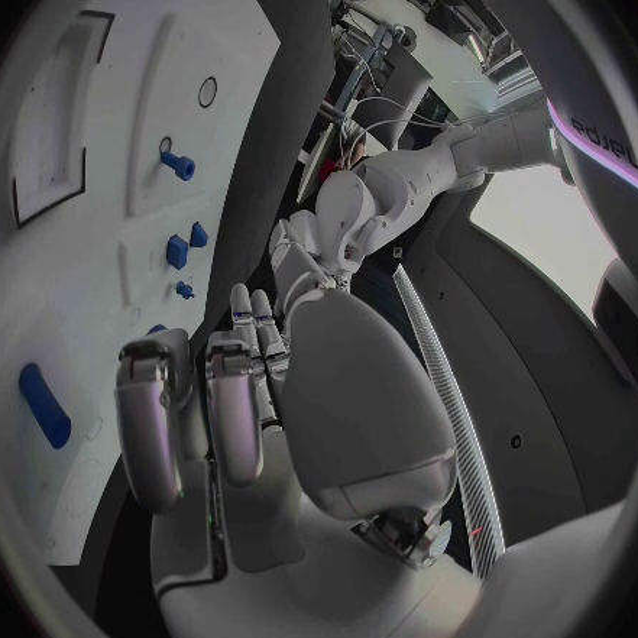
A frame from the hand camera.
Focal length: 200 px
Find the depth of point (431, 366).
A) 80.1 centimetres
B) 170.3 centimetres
B)
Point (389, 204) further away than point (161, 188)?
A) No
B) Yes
B)
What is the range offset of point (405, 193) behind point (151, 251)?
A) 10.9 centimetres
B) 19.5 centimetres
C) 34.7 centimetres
A)
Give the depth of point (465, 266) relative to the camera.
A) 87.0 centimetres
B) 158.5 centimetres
B)
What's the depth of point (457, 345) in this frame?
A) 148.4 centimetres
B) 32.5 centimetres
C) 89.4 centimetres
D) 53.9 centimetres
A)
